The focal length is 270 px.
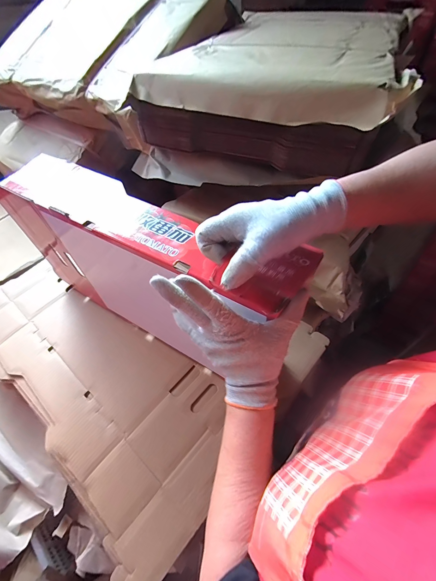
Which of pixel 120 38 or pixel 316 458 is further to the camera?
pixel 120 38

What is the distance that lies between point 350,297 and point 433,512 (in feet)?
1.885

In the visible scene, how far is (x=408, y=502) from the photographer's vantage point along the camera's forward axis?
0.485ft

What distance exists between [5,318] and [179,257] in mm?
601

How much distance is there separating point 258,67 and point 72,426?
2.423 feet

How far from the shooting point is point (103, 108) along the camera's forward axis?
2.417 feet

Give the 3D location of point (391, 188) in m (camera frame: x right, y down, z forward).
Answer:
(0.156, -0.090, 0.247)

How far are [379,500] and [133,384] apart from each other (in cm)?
45.8

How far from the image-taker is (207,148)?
0.625m

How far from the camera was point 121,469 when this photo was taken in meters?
0.435

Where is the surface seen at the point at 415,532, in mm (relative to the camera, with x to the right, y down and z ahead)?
(106, 130, 138)

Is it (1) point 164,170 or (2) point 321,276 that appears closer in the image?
(2) point 321,276

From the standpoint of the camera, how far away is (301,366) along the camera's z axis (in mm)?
527

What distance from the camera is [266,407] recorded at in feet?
0.874

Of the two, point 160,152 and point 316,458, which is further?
point 160,152

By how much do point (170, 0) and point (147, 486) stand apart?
1195 mm

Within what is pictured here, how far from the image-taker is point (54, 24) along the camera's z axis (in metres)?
0.952

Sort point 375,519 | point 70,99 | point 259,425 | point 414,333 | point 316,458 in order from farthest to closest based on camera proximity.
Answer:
point 414,333
point 70,99
point 259,425
point 316,458
point 375,519

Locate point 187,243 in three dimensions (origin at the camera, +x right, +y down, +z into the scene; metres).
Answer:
(-0.037, -0.055, 0.326)

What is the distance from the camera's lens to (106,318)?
2.044 ft

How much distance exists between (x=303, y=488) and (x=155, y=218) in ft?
1.075

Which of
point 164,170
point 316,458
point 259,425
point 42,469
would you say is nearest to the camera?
point 316,458

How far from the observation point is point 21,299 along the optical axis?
68.6cm
